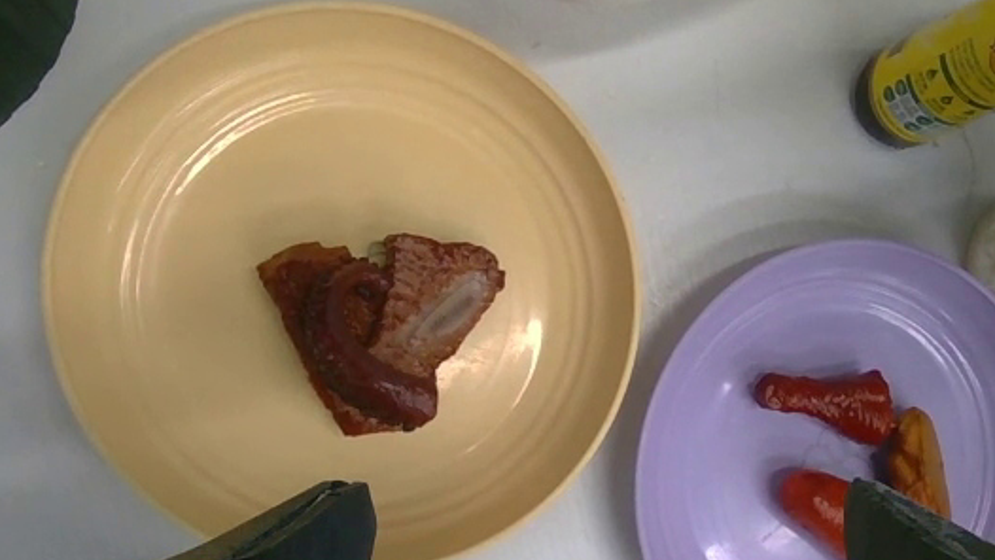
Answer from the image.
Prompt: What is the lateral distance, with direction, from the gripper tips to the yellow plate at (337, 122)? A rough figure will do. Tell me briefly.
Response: 10 centimetres left.

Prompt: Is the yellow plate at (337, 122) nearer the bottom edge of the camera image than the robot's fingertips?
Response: No.

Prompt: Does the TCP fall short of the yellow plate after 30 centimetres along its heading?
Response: no

